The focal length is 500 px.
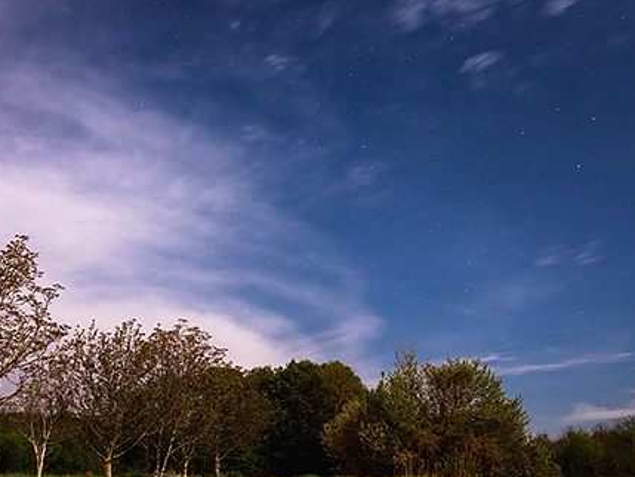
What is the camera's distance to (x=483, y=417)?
115 ft

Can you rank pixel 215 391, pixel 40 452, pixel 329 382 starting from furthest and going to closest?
1. pixel 329 382
2. pixel 215 391
3. pixel 40 452

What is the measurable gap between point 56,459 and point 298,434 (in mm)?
30445

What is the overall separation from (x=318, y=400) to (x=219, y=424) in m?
24.0

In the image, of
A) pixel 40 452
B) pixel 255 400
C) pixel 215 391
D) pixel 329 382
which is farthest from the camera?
pixel 329 382

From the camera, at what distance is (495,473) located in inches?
1340

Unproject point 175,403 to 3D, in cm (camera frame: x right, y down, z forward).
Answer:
(-1073, 1238, 3687)

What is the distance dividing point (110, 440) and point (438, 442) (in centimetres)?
2270

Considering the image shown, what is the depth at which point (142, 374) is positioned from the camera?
116ft

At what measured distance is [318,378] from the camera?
227 feet

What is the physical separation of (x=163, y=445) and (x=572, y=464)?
57528 mm

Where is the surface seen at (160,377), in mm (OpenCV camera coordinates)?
(-11750, 10386, 36503)

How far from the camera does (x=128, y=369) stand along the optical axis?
1361 inches

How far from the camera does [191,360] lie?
3915cm

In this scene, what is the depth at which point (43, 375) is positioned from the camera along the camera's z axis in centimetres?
2382

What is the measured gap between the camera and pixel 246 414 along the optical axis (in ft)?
174

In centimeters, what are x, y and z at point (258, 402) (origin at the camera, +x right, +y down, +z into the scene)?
(-718, 1881, 5742)

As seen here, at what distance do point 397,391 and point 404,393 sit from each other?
1.72ft

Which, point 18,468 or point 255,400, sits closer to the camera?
point 18,468

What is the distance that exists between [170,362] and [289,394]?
35.2 m

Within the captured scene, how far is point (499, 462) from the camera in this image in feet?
112

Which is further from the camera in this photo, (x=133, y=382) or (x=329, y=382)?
(x=329, y=382)
